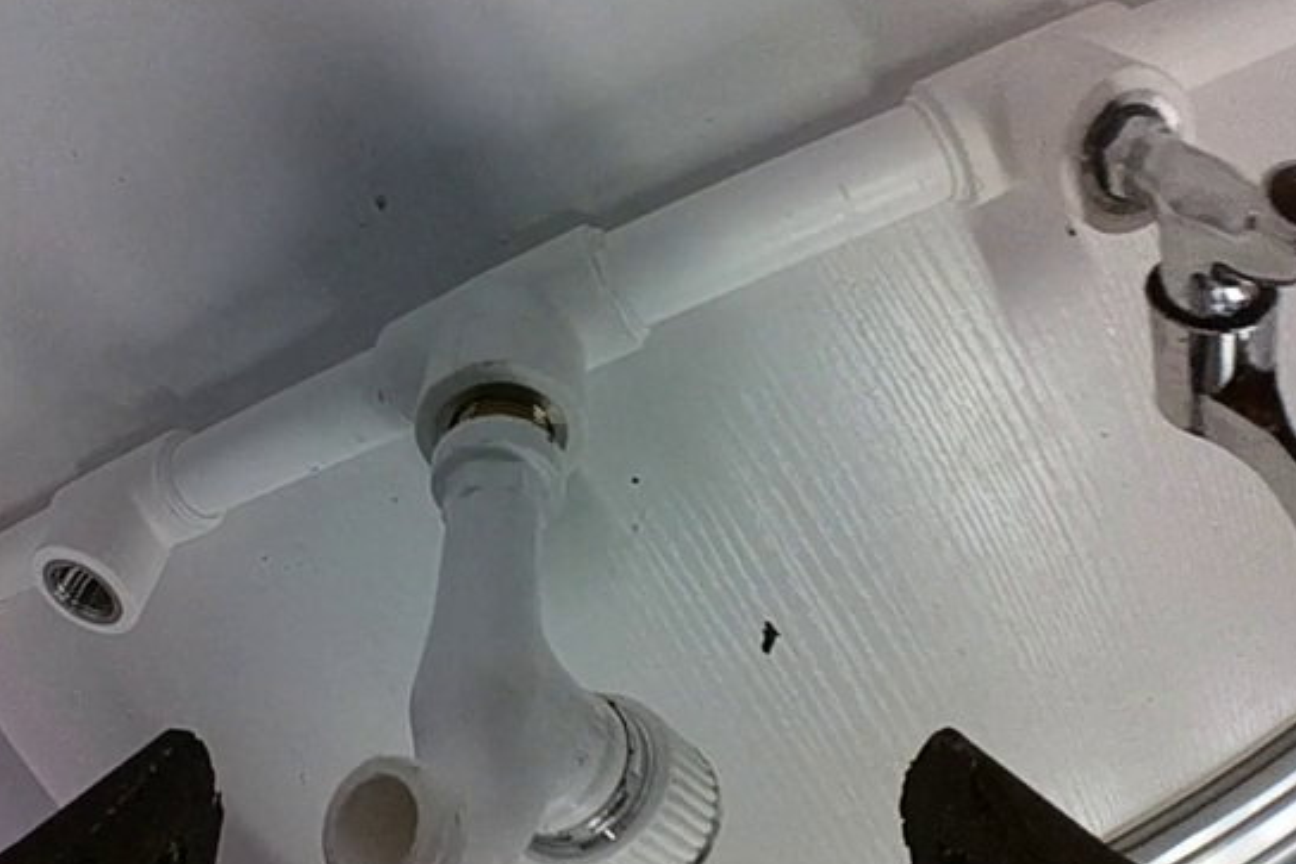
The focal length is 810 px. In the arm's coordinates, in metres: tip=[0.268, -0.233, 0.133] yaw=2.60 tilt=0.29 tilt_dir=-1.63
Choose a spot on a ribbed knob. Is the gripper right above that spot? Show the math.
Ribbed knob: pixel (649, 839)
Spot straight below the gripper: (639, 466)
Error right in the image ≈ 0.009 m
Error up in the image ≈ -0.035 m
Image right, in the arm's axes = (cos(yaw), sin(yaw)) = (cos(2.60), sin(2.60)) = (-0.857, 0.516)
Image up, in the arm's axes = (-sin(yaw), cos(yaw)) = (-0.516, -0.857)
Move = error right × image right + error up × image up = 0.009 × (-0.857, 0.516) + (-0.035) × (-0.516, -0.857) = (0.010, 0.035) m
New position = tip + move = (0.268, -0.233) + (0.010, 0.035) = (0.278, -0.198) m
Distance to move = √(0.010² + 0.035²) = 0.036 m
Lined up (within 0.02 m)? 0.036 ≥ 0.02, so no
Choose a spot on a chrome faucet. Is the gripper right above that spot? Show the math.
Chrome faucet: pixel (1242, 241)
Spot straight below the gripper: (639, 466)
Error right in the image ≈ 0.111 m
Error up in the image ≈ 0.070 m
Image right, in the arm's axes = (cos(yaw), sin(yaw)) = (cos(2.60), sin(2.60)) = (-0.857, 0.516)
Image up, in the arm's axes = (-sin(yaw), cos(yaw)) = (-0.516, -0.857)
Move = error right × image right + error up × image up = 0.111 × (-0.857, 0.516) + 0.070 × (-0.516, -0.857) = (-0.131, -0.003) m
New position = tip + move = (0.268, -0.233) + (-0.131, -0.003) = (0.137, -0.236) m
Distance to move = √((-0.131)² + (-0.003)²) = 0.131 m
Lined up (within 0.02 m)? 0.131 ≥ 0.02, so no
